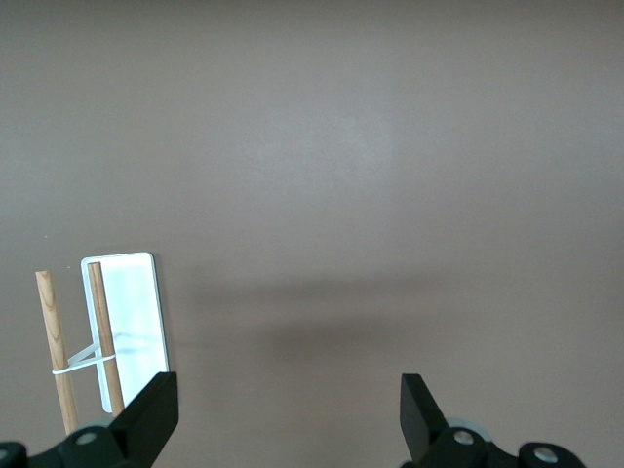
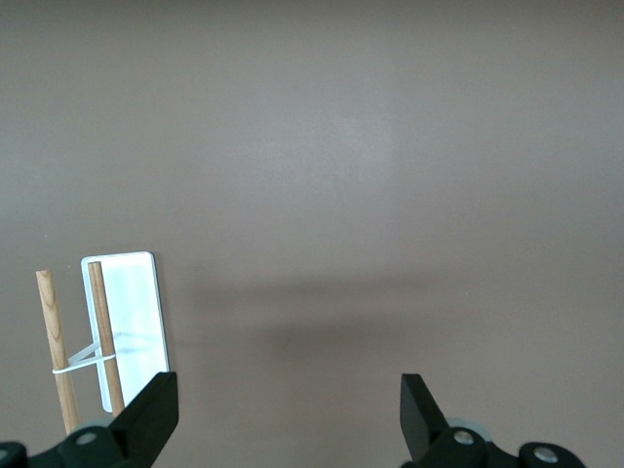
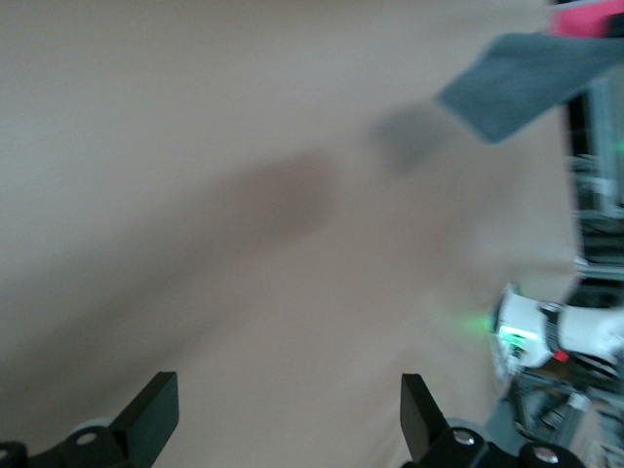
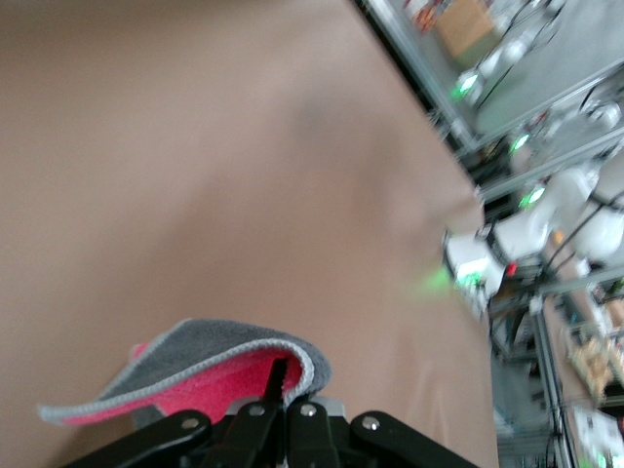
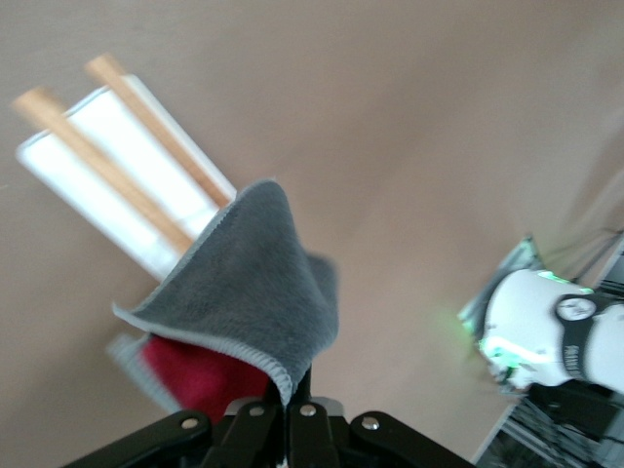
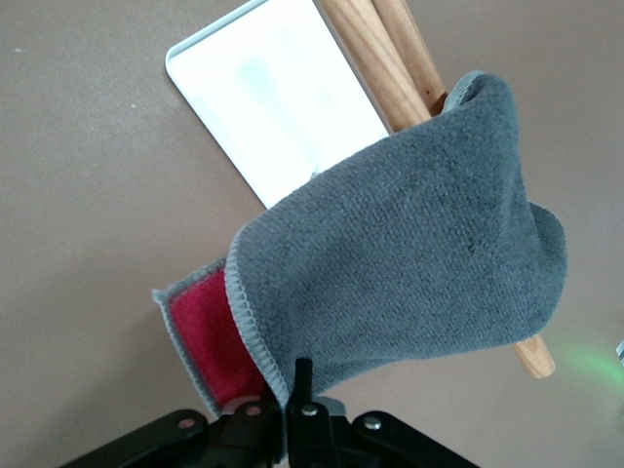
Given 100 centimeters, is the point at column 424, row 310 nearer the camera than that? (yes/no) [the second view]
yes
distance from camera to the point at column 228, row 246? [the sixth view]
approximately 24.0 centimeters
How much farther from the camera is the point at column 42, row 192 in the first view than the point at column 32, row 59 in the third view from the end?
13.0 centimeters
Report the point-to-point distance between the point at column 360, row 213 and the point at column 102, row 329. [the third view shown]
approximately 43.7 centimeters
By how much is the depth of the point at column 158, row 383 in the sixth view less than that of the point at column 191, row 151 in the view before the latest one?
11.4 centimeters
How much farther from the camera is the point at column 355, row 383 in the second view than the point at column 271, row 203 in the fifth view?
36.0 centimeters
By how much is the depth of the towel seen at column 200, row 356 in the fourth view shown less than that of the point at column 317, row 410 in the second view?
39.1 centimeters
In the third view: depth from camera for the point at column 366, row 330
approximately 69.5 centimeters
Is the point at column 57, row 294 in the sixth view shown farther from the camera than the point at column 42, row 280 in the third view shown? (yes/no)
no
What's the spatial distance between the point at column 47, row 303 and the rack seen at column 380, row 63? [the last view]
approximately 21.1 centimeters
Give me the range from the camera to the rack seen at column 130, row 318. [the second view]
approximately 56.2 centimeters
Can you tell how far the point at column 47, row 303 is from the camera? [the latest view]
approximately 20.2 centimeters
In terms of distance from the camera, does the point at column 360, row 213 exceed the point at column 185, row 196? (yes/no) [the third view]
yes
